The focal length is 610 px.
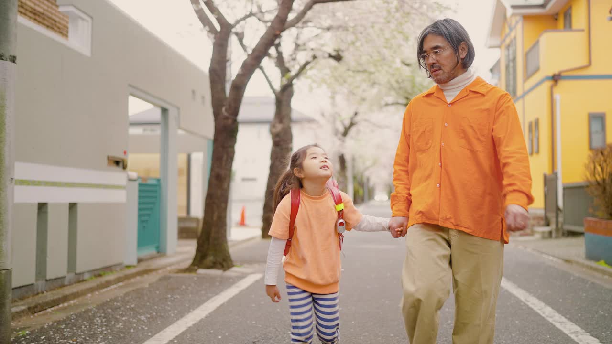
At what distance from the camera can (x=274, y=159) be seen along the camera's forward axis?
1845 cm

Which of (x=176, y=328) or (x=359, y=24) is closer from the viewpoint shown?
(x=176, y=328)

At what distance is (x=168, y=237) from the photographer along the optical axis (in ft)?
42.0

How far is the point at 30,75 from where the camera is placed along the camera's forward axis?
296 inches

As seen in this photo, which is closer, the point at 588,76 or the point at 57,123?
the point at 57,123

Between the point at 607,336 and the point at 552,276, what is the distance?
4.10 m

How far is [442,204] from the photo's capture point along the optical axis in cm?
326

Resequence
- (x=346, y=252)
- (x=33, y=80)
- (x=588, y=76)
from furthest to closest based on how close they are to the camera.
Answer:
(x=588, y=76) → (x=346, y=252) → (x=33, y=80)

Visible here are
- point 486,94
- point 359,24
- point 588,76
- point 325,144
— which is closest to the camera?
point 486,94

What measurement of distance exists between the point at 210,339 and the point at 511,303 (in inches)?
138

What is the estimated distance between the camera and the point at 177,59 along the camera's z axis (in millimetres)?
13383

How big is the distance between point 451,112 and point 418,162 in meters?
0.33

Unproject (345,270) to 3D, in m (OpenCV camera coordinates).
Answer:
(0.65, 1.61, 10.08)

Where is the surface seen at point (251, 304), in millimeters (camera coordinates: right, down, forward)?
(-622, 1501, 6965)

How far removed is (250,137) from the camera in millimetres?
46062

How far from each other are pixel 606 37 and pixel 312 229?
18.9 metres

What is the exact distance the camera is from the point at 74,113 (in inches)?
342

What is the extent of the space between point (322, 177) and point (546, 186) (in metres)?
15.5

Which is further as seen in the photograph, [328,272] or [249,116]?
[249,116]

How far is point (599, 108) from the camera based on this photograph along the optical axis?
1967 cm

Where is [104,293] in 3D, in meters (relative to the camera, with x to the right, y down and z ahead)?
(-2.59, 1.56, 7.91)

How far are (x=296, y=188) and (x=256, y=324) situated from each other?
2394mm

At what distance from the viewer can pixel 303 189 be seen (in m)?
3.94
